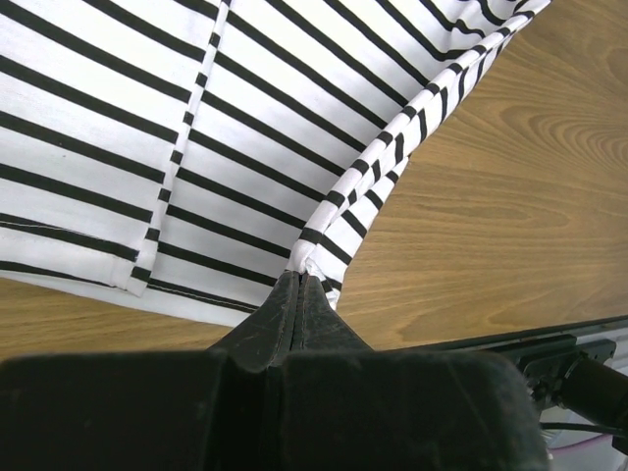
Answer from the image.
how far apart point (323, 317) and point (54, 254)
Give it in cm.

About 12.8 centimetres apart.

Compute the depth of point (453, 235) in camera coordinates. Give it in cm.

29.0 centimetres.

At what distance from the camera does point (484, 342) appear? Give it in cm.

It's roughly 35.1 centimetres from the lens.

Give the depth of point (429, 314) relative to the camera. Give it in cm.

About 30.1 centimetres.

What's the depth to point (323, 317)? Give it in cm.

Roughly 9.8 centimetres.

Point (220, 162) — depth? Give it in cm.

It's 19.0 centimetres away.

Give the 3D distance separating point (220, 162) and point (429, 314). Give it in cm.

I'd say 20.0 centimetres.

Camera-to-point (378, 44) range? Give it in cm.

Maybe 21.3 centimetres.

